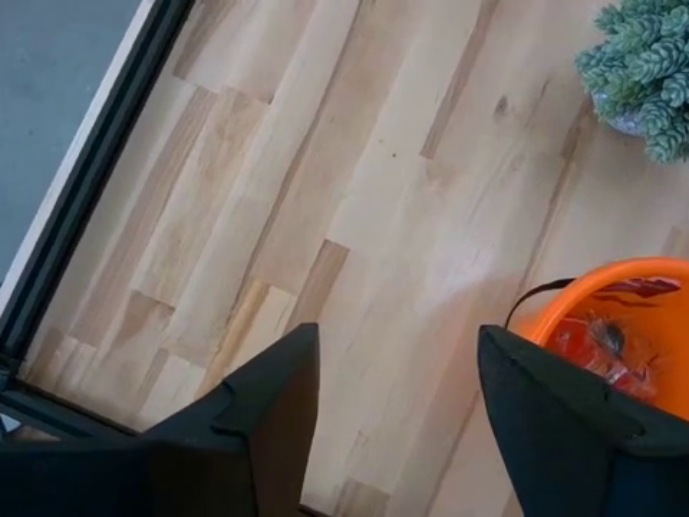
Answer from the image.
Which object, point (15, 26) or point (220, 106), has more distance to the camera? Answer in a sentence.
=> Point (15, 26) is further away.
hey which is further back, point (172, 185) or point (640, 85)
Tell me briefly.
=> Probably point (172, 185).
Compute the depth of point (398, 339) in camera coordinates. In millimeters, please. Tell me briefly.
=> 377mm, roughly.
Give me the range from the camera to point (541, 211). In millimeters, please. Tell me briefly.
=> 383mm or so.
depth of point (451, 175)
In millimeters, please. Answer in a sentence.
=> It's about 387mm away.
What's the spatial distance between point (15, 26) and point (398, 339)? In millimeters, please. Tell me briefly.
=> Best guess: 1478mm.
